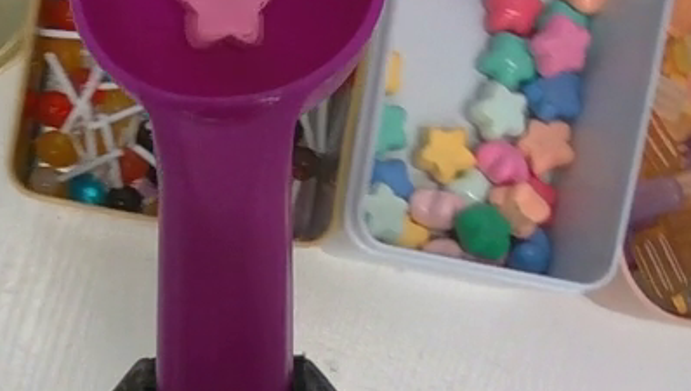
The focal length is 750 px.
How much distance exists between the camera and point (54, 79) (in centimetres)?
27.1

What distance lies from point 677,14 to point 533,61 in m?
0.057

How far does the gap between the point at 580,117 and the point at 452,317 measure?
95mm

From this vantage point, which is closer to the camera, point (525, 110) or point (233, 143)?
point (233, 143)

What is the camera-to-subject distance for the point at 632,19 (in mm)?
307

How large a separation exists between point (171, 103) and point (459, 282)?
0.740ft

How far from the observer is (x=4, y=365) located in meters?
0.272

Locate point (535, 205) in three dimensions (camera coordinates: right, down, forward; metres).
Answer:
(0.072, 0.005, 0.304)

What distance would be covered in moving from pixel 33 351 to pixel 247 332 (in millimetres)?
195

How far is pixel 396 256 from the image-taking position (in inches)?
10.54

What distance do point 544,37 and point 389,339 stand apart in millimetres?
135

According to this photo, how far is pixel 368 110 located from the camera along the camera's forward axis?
0.869 ft

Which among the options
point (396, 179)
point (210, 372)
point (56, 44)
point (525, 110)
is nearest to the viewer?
point (210, 372)

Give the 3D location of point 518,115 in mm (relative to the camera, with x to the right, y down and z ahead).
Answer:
(68, -31, 320)

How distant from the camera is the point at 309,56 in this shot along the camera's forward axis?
130 mm

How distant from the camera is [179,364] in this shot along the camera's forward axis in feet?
0.378

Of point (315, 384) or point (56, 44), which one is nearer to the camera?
point (315, 384)

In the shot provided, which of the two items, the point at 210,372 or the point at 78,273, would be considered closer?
the point at 210,372

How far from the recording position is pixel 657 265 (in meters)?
0.314

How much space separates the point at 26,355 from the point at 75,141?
0.086 m

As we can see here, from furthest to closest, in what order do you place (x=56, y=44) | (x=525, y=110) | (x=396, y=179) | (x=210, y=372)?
(x=525, y=110) > (x=396, y=179) > (x=56, y=44) > (x=210, y=372)

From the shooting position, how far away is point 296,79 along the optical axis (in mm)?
127

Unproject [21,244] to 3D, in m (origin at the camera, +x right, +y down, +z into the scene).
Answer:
(-0.127, 0.018, 0.278)
